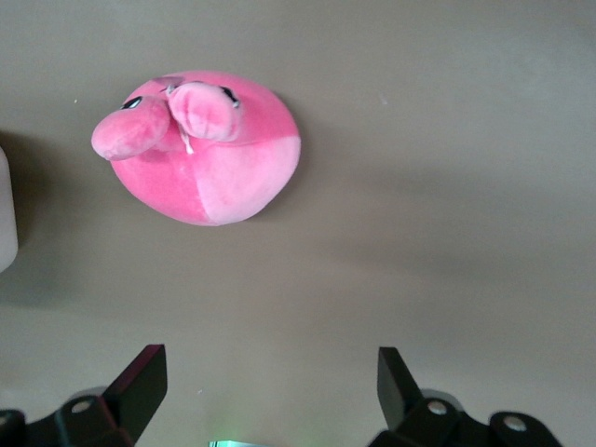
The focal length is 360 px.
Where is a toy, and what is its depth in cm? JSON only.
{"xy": [201, 144], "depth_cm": 29.2}
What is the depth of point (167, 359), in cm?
55.1
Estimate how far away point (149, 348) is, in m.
0.143
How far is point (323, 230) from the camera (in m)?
0.472
